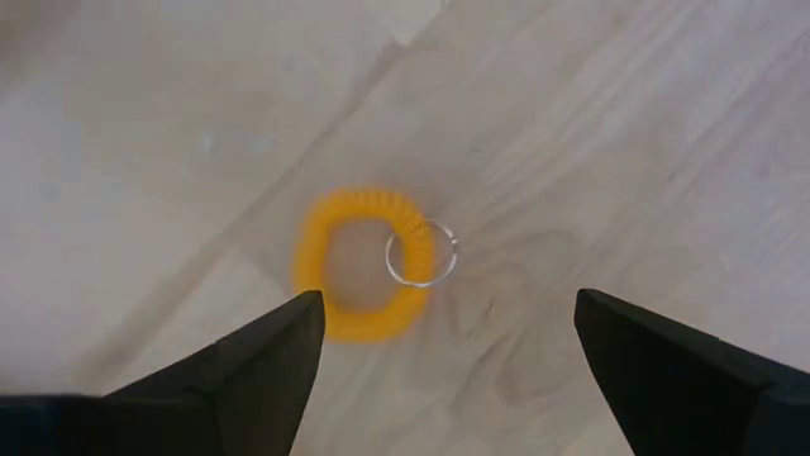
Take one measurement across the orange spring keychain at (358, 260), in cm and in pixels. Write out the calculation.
Actual span ≈ 5.1 cm
Opposite edges: (305, 223), (423, 307)
Apparent span = √((423 - 305)² + (307 - 223)²) = 145 px
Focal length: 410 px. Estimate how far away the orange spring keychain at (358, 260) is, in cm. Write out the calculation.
Depth = focal length × actual span / apparent span = 410 × 5.1 / 145 = 14.4 cm
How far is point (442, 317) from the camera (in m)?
0.150
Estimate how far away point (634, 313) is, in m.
0.087
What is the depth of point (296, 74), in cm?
14.1
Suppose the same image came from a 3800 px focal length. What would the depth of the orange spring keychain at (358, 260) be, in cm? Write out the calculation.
Depth = focal length × actual span / apparent span = 3800 × 5.1 / 145 = 133.7 cm
